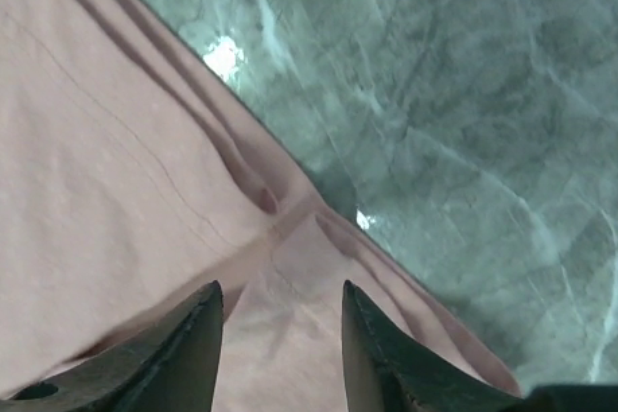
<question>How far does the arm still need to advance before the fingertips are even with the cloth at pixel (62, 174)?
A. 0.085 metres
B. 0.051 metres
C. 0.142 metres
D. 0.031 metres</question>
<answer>B. 0.051 metres</answer>
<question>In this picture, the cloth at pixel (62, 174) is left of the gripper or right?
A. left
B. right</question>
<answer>A. left</answer>
